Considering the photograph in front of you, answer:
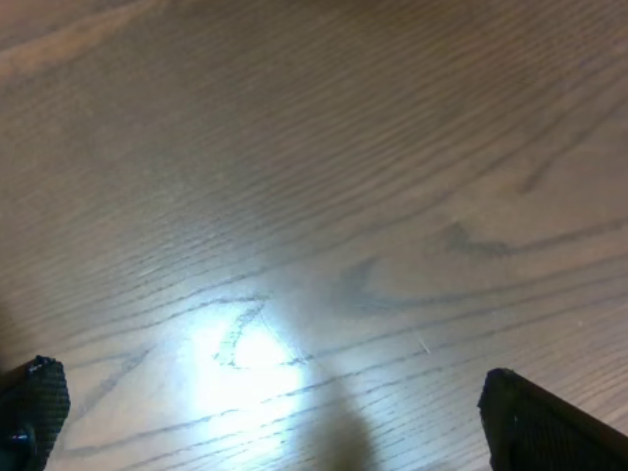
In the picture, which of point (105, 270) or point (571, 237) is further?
point (571, 237)

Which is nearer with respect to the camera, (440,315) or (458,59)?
(458,59)

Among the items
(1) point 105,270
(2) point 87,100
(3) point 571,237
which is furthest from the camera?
(3) point 571,237

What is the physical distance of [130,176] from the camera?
259 mm

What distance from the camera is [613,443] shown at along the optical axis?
6.8 centimetres

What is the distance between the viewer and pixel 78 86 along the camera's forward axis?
9.61 inches

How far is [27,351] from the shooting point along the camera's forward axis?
278mm

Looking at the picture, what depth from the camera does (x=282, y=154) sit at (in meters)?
0.266

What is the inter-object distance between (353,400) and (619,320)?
0.185m

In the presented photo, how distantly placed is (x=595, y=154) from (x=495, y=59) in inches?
3.44

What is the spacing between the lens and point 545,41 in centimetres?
26.7

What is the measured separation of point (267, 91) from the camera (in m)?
0.257

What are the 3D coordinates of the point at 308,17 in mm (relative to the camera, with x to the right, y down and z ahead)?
(-4, -123, 250)

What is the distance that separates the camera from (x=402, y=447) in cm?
32.3

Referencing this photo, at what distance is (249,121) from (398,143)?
0.295 ft

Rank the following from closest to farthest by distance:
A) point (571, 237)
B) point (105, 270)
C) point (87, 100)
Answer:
point (87, 100) < point (105, 270) < point (571, 237)

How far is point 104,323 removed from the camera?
0.915 ft

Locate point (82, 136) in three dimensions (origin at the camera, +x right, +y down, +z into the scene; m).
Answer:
(-0.138, -0.059, 0.251)

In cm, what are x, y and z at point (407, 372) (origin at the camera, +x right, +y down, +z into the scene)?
(6.3, 9.4, 30.9)

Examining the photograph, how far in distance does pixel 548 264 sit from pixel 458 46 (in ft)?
0.490

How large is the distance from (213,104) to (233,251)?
90mm

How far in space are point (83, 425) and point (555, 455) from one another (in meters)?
0.312
